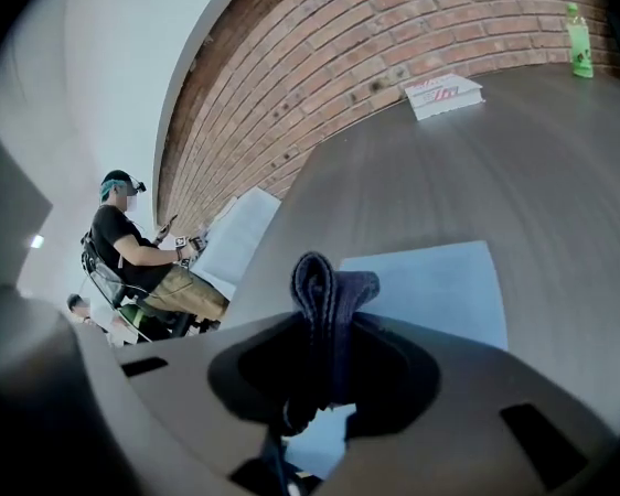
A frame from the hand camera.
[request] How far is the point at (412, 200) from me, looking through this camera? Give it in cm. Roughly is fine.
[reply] 19 centimeters, roughly.
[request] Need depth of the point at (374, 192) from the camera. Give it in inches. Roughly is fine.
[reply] Roughly 10 inches from the viewpoint.
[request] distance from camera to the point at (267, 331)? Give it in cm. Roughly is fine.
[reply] 8 centimeters.
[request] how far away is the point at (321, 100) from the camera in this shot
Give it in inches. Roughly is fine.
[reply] Around 19 inches.
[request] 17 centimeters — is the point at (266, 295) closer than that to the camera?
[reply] No
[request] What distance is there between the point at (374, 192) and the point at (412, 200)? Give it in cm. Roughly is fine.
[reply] It's about 7 centimeters.
